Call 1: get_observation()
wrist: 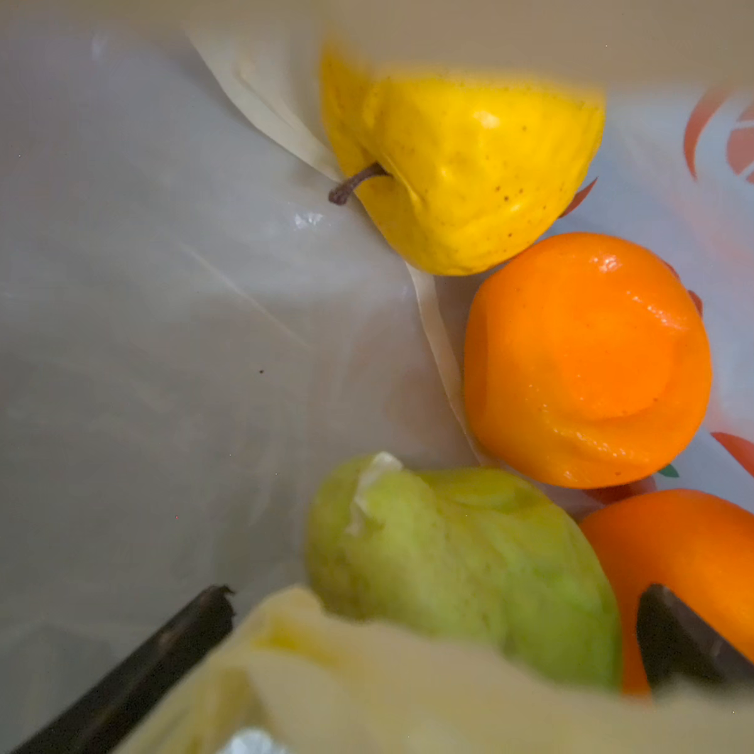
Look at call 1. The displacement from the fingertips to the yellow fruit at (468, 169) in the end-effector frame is 0.9 centimetres right, 8.3 centimetres up and 4.5 centimetres forward.
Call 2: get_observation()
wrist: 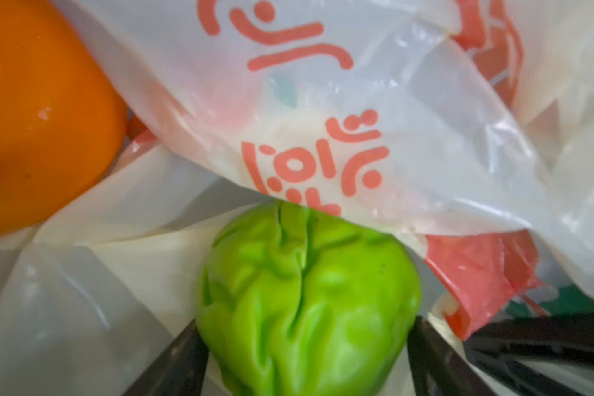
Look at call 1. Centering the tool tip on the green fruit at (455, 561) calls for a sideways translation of 0.4 centimetres right.
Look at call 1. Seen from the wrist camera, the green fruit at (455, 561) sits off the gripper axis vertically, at 3.0 centimetres up.
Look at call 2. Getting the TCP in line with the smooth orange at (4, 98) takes 7.8 centimetres left and 7.3 centimetres up.
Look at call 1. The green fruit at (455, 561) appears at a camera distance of 7.0 centimetres.
